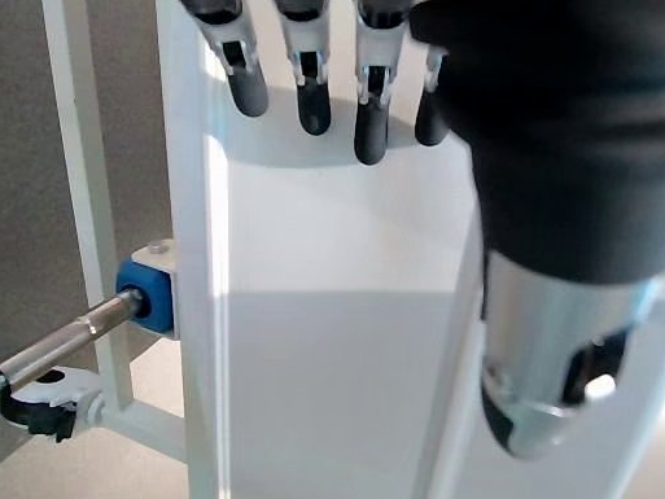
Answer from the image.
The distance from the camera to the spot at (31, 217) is 586 mm.
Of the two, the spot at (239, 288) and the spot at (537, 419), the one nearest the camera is the spot at (537, 419).
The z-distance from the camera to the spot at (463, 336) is 169 mm.
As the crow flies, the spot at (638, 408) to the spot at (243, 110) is 199 mm.
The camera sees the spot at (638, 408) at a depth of 149 mm.
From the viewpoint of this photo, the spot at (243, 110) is 178 mm away.
